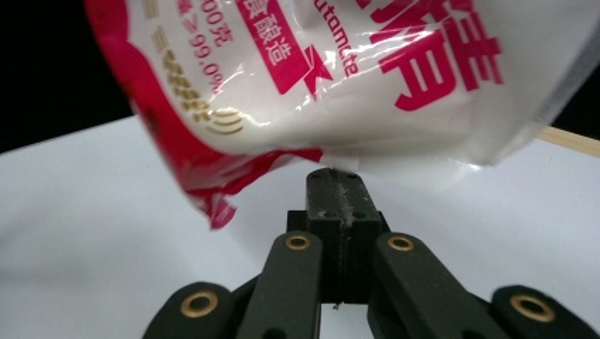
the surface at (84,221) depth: 0.261 metres
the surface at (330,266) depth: 0.079 metres
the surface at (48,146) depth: 0.361 metres
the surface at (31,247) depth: 0.239 metres
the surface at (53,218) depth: 0.264 metres
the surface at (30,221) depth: 0.262 metres
